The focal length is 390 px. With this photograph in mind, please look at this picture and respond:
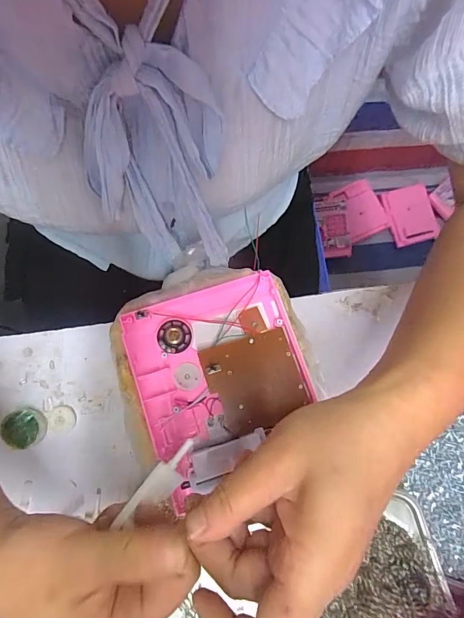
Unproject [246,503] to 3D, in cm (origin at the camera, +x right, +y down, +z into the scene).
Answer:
(0.7, 9.1, 17.3)

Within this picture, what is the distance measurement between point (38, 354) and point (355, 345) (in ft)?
0.95

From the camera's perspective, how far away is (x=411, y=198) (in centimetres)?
115.3

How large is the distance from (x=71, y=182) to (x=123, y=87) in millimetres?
84

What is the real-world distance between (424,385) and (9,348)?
330 mm

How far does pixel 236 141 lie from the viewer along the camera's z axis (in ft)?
0.86

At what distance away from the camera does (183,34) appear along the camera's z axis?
204 millimetres

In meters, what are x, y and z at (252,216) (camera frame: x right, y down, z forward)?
(0.020, -0.094, 0.410)

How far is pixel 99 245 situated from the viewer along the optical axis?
0.38 meters

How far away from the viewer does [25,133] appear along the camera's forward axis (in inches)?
9.00

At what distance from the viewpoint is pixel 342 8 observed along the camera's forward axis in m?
0.21

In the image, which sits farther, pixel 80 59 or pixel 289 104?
pixel 289 104

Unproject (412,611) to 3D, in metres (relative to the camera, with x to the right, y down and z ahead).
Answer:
(0.122, 0.205, 0.252)

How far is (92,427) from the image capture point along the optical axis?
32.5cm

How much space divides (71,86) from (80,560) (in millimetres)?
238

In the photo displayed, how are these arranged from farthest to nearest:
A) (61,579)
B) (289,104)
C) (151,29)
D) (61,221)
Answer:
1. (61,221)
2. (289,104)
3. (151,29)
4. (61,579)

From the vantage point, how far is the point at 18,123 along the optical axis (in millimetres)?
224

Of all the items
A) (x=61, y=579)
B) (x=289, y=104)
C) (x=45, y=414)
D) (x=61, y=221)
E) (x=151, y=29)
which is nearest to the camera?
(x=61, y=579)

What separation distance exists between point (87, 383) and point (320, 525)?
0.25 meters

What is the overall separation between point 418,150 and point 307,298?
0.94 metres

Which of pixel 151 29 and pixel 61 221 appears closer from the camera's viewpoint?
pixel 151 29

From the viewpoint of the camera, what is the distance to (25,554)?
168 mm

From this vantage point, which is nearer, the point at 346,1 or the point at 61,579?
the point at 61,579
